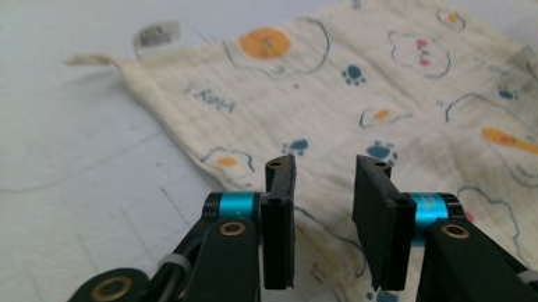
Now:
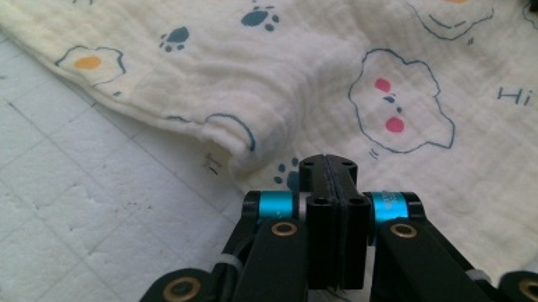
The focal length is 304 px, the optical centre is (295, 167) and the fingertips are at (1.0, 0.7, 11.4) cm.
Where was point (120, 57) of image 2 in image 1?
[250, 160]
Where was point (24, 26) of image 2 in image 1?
[182, 126]
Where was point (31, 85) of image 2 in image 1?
[179, 175]
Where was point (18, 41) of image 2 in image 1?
[176, 137]
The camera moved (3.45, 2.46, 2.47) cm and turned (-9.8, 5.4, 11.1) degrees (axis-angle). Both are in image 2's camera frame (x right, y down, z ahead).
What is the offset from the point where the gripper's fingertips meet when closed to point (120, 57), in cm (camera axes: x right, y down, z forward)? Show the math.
Same point in image 1: (250, 160)
Lens distortion: small
Without the rotation = (250, 160) rotated by (9.8, -5.4, -11.1) degrees = (214, 119)
Shift in x = 214 - 120 = 94 px
Pixels from centre = 214 - 295 = -81 px
Depth = (focal length × move right - pixels from centre × move ahead) / shift = (304 × 3.45 - (-81) × 2.47) / 94 = (1048.8 - (-200.07)) / 94 = 1248.87 / 94 = 13.3 cm
Right of the camera ≈ -7.8 cm
Down from the camera ≈ -4.9 cm
From the fingertips = (right, down, depth) - fingertips = (-7.8, -4.9, 13.3) - (1.0, 0.7, 11.4) = (-8.8, -5.6, 1.9) cm
Would the fingertips close on that exact spot? no
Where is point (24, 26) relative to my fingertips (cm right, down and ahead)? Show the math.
Same point in image 1: (182, 126)
Lens distortion: small
Without the rotation = (182, 126) rotated by (9.8, -5.4, -11.1) degrees = (132, 96)
Shift in x = 132 - 24 = 108 px
Pixels from centre = 132 - 295 = -163 px
Depth = (focal length × move right - pixels from centre × move ahead) / shift = (304 × 3.45 - (-163) × 2.47) / 108 = (1048.8 - (-402.61)) / 108 = 1451.41 / 108 = 13.4 cm
Right of the camera = (x - centre x) × depth / focal length = (24 - 295) × 13.4 / 304 = -11.9 cm
Down from the camera = (y - centre y) × depth / focal length = (26 - 167) × 13.4 / 304 = -6.2 cm
From the fingertips = (right, down, depth) - fingertips = (-11.9, -6.2, 13.4) - (1.0, 0.7, 11.4) = (-12.9, -6.9, 2.0) cm
Would the fingertips close on that exact spot? no
